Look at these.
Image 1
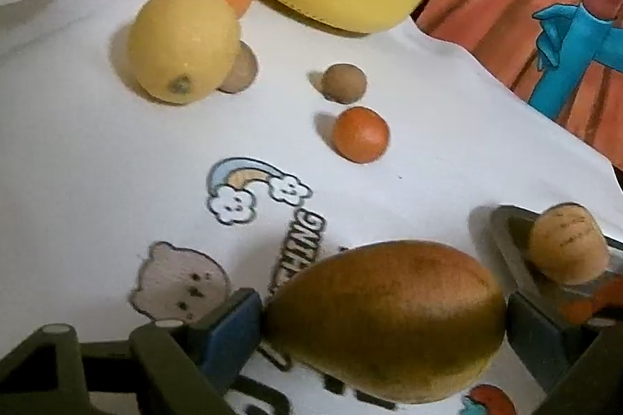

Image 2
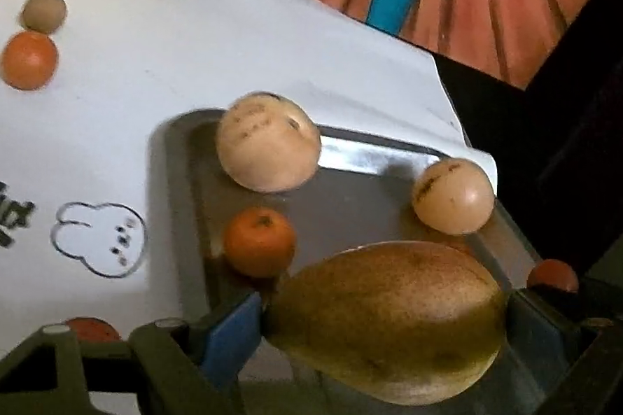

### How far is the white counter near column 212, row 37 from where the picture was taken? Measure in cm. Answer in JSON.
{"value_cm": 36.1}

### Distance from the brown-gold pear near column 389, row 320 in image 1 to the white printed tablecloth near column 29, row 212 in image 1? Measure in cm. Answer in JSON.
{"value_cm": 12.6}

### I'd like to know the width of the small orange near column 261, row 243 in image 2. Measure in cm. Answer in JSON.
{"value_cm": 3.0}

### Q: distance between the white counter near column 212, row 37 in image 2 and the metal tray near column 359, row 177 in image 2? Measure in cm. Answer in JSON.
{"value_cm": 16.2}

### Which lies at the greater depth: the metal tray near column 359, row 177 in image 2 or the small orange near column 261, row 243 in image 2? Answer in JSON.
{"value": "metal tray"}

